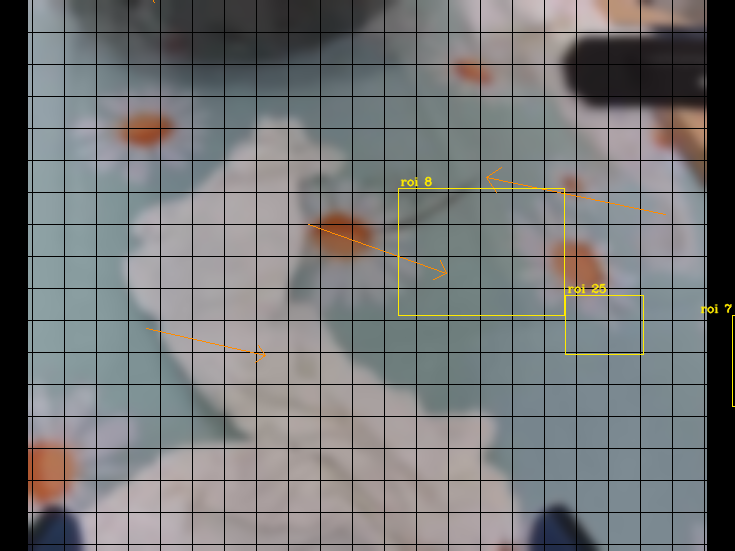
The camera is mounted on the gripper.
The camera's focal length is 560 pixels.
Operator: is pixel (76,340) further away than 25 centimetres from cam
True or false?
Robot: False.
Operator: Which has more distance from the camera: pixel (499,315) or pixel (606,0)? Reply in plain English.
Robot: Of pixel (606,0) and pixel (499,315), the one sitting further away is pixel (606,0).
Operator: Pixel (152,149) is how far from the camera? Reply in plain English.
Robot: The distance between the camera and pixel (152,149) comes out to 21.7 centimetres.
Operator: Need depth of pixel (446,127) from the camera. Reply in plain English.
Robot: The distance between the camera and pixel (446,127) comes out to 26.6 centimetres.
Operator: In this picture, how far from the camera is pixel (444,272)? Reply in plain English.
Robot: Looking through the camera, pixel (444,272) is about 21.2 centimetres away.
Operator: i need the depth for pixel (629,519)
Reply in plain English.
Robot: Along the camera's viewing axis, pixel (629,519) is 17.2 centimetres out.
